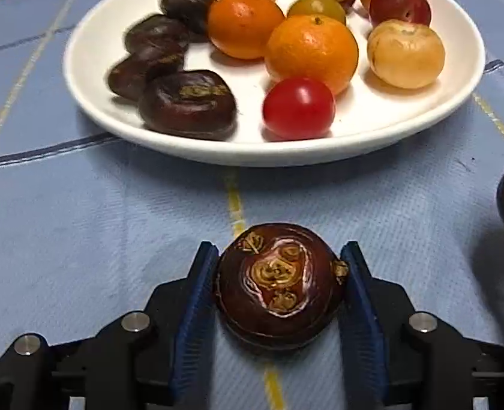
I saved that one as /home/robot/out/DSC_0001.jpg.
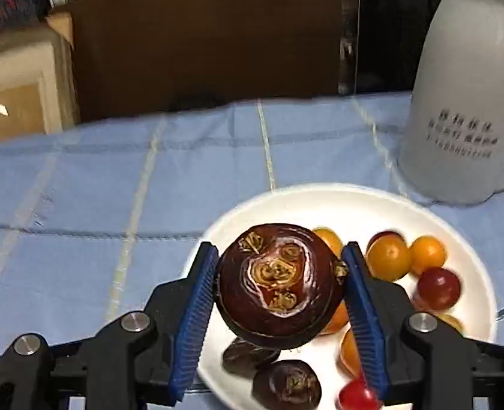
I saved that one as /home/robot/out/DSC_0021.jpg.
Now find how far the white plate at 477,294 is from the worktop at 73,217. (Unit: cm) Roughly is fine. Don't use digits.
forty-three centimetres
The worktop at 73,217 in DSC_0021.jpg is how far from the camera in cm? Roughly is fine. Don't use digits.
forty centimetres
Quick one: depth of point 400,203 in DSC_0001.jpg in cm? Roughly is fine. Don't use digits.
fifteen centimetres
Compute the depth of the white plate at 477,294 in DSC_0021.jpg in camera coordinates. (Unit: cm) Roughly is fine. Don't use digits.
twenty-seven centimetres
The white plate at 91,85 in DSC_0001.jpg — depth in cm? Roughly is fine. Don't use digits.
eighteen centimetres
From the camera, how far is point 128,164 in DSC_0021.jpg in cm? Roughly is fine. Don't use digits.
forty-seven centimetres
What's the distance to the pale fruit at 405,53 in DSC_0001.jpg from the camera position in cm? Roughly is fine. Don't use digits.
sixteen centimetres
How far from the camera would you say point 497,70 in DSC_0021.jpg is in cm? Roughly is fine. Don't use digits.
twenty-nine centimetres
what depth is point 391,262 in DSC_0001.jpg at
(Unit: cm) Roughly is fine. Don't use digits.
fourteen centimetres
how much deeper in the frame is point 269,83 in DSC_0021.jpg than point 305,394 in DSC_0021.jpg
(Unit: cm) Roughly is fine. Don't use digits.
eighty-seven centimetres
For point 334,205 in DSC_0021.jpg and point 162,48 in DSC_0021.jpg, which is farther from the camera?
point 162,48 in DSC_0021.jpg
